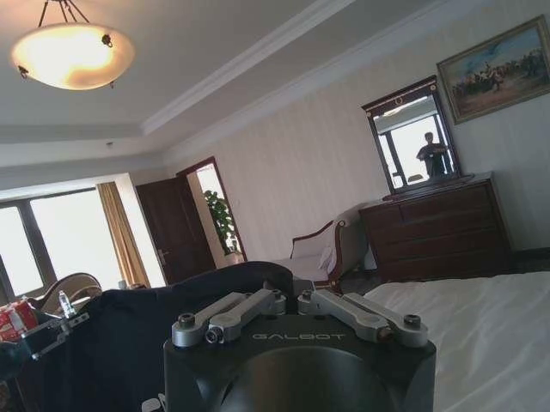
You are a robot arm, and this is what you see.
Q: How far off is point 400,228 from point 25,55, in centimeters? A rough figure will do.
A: Best guess: 297 centimeters.
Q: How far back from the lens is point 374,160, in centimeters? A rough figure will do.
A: It's 363 centimeters away.
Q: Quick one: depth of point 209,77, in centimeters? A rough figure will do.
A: Close to 334 centimeters.
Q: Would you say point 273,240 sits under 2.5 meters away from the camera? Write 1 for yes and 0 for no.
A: 0
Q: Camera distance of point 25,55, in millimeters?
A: Somewhere near 1483 millimeters.
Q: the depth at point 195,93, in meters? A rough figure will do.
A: Estimated at 3.52 meters.
